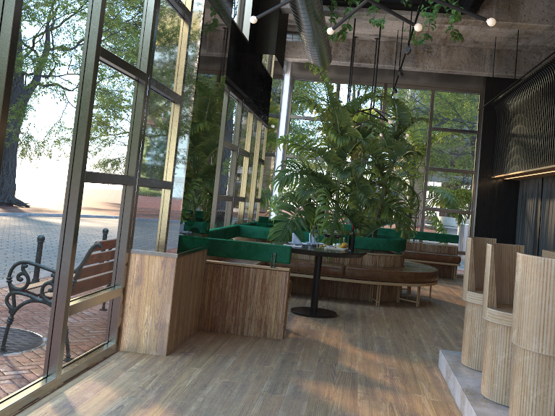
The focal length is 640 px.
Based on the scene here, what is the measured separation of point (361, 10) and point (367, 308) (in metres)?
4.10

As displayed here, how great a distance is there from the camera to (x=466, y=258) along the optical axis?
4.98 m

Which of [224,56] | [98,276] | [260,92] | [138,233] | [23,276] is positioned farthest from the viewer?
[260,92]

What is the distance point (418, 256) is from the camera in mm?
12276

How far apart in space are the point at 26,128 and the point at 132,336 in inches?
85.5

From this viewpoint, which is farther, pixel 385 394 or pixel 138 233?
pixel 138 233

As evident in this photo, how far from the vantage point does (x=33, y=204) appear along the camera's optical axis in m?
3.66

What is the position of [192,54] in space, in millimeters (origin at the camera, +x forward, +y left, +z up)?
(5042, 674, 1216)

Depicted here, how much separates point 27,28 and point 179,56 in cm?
181

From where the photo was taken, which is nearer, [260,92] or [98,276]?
[98,276]

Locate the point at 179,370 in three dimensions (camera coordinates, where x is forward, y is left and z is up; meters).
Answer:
(4.72, 0.69, -1.15)

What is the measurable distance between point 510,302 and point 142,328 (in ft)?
8.96

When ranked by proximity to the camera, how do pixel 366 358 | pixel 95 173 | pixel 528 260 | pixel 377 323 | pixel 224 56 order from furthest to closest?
pixel 377 323, pixel 224 56, pixel 366 358, pixel 95 173, pixel 528 260

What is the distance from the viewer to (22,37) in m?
3.31

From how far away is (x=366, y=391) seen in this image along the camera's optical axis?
4.59 metres

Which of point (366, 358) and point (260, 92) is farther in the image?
point (260, 92)

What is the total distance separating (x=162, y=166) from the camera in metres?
5.08

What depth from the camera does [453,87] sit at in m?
12.7

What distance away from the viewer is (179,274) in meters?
5.21

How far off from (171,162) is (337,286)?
4310 millimetres

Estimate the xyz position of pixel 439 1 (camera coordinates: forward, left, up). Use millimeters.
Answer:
(4326, -1127, 1434)

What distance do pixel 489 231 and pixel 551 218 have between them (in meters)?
2.49

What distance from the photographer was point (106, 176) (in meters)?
4.49
